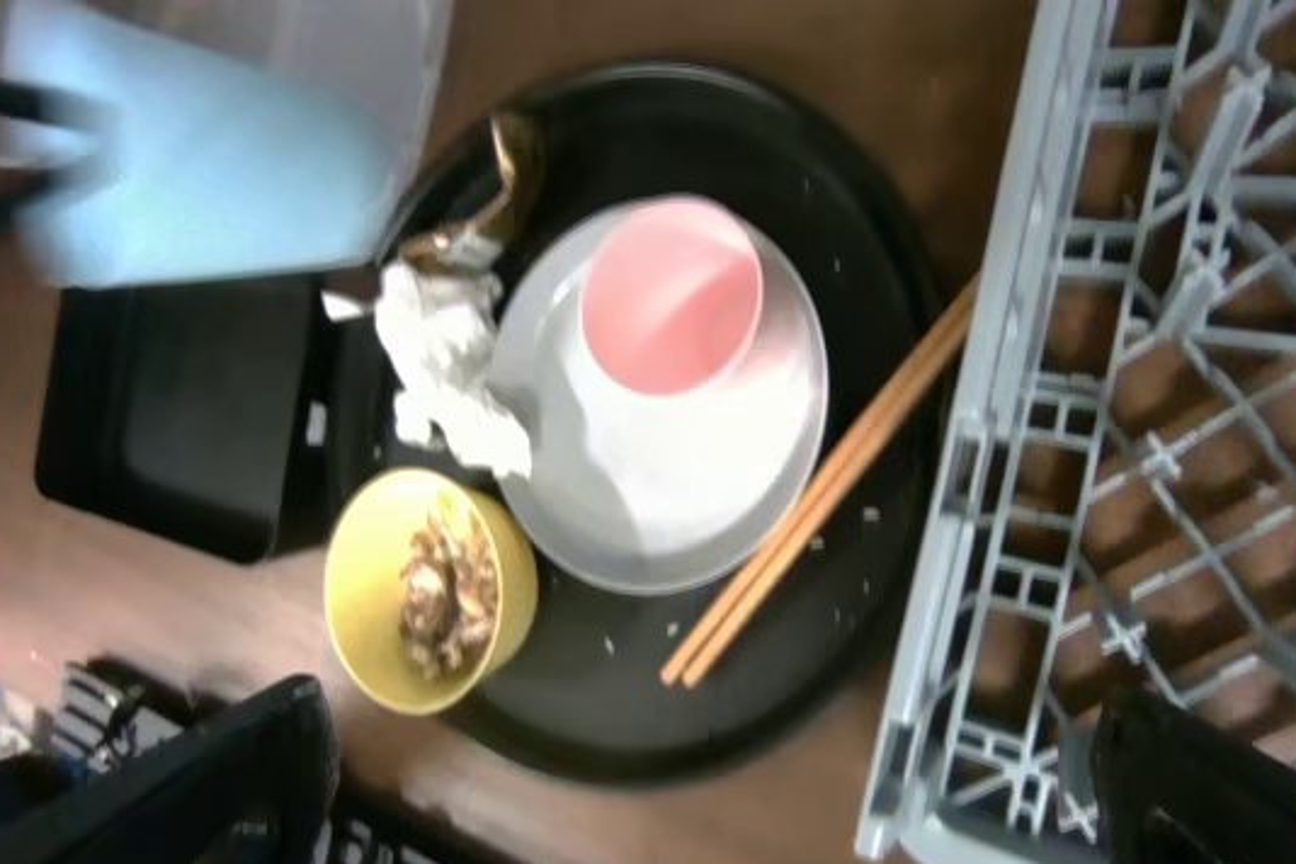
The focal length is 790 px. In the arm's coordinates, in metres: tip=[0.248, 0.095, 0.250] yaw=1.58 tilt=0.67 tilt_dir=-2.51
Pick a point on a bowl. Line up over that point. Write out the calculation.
Bowl: pixel (387, 510)
Spot straight below the gripper: (924, 596)
Offset right in the picture ≈ -0.294 m
Offset up in the picture ≈ 0.026 m
Picture right, in the arm's axes = (cos(yaw), sin(yaw)) = (cos(1.58), sin(1.58)) = (-0.009, 1.000)
Picture up, in the arm's axes = (-sin(yaw), cos(yaw)) = (-1.000, -0.009)
Move = offset right × picture right + offset up × picture up = -0.294 × (-0.009, 1.000) + 0.026 × (-1.000, -0.009) = (-0.023, -0.294) m
Goal = tip + move = (0.248, 0.095) + (-0.023, -0.294) = (0.225, -0.199) m
Length of the move = √((-0.023)² + (-0.294)²) = 0.295 m
Lined up to begin with (within 0.02 m)? 0.295 ≥ 0.02, so no
